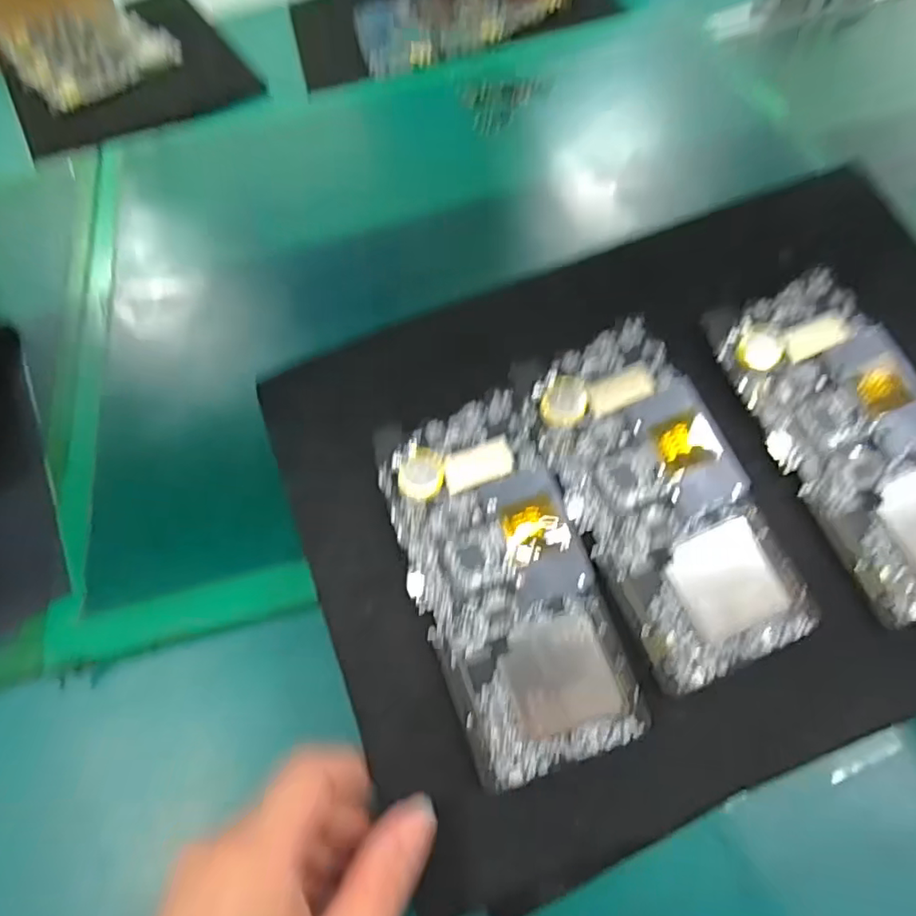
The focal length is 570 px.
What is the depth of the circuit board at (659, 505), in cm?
25.2
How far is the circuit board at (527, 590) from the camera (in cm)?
24.5
